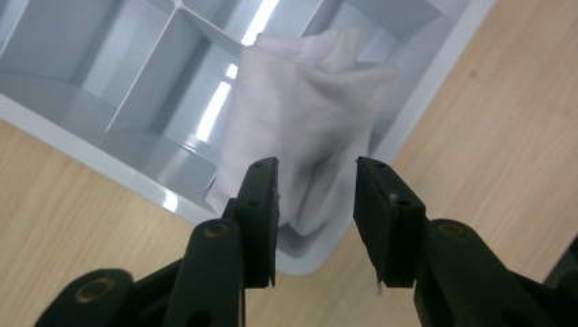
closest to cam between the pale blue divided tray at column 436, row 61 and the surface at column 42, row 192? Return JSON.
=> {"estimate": "pale blue divided tray at column 436, row 61"}
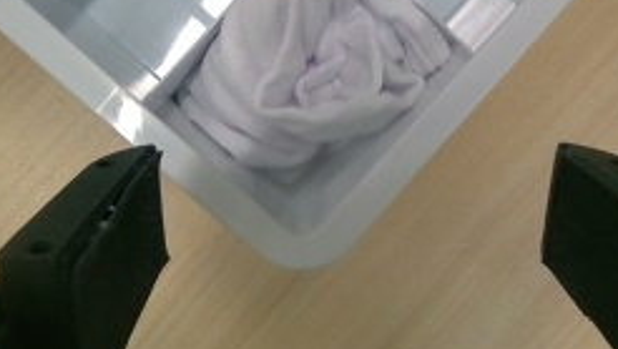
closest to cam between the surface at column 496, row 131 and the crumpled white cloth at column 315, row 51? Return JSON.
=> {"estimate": "crumpled white cloth at column 315, row 51"}
